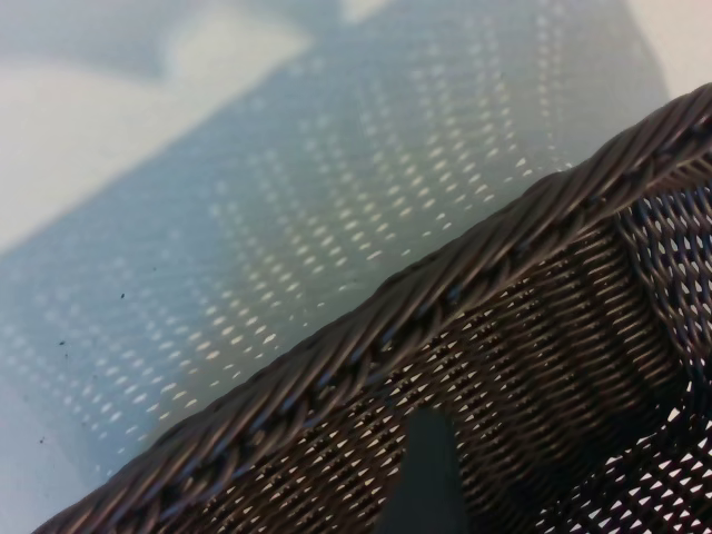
**Give the depth of point (x=6, y=126) relative to the camera. Use centimetres. No need to be exact.**
14 centimeters

**I need to know if point (x=37, y=42) is closer than 6 centimeters to the camera. Reply YES or NO.**
NO

**Distance from camera to point (x=47, y=20): does it exceed 8.6 centimeters? Reply YES or NO.**
YES

